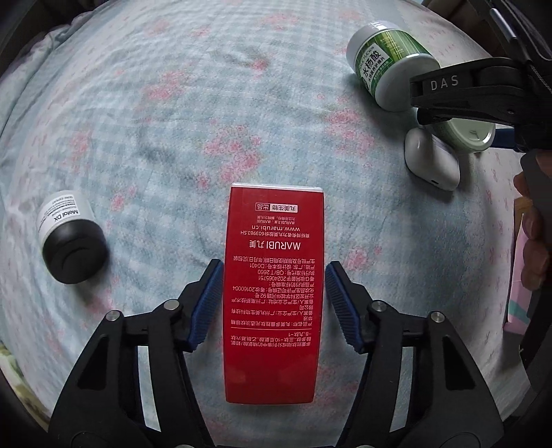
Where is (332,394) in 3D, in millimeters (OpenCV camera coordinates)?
(40, 126, 106)

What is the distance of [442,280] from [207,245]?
7.24 inches

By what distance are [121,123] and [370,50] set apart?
212mm

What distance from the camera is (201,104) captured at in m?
0.144

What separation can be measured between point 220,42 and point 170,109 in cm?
10.8

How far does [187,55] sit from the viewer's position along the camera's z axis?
159mm

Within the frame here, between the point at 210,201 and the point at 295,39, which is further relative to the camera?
the point at 295,39

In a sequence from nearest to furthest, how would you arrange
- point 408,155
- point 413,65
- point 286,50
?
point 413,65
point 408,155
point 286,50

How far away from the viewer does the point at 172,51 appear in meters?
0.160

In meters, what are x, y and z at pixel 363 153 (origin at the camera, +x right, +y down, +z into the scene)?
(0.067, -0.048, 0.146)

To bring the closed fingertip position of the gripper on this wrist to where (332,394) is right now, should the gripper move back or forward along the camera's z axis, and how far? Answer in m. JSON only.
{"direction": "back", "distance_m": 0.024}

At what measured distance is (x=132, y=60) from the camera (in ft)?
0.509

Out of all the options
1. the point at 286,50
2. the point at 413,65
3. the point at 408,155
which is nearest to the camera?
the point at 413,65

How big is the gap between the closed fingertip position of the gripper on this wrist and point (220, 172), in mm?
73

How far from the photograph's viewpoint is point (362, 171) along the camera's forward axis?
0.465 ft

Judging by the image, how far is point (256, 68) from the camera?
6.25 inches

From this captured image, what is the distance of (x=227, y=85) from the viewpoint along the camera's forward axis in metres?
0.151

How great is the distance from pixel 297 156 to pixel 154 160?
0.335 feet

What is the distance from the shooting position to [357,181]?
0.458 ft

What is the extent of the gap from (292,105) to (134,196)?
0.136 m

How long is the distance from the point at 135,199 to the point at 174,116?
7.1 centimetres

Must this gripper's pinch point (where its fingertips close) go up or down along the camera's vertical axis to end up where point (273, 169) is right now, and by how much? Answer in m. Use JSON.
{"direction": "up", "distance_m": 0.066}

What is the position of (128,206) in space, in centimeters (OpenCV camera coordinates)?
(-10.2, -0.7, 12.2)

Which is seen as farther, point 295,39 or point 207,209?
point 295,39

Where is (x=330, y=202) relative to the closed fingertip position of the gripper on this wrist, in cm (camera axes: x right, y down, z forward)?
(3.6, -4.4, 0.4)

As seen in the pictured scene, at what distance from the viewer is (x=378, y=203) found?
137 mm
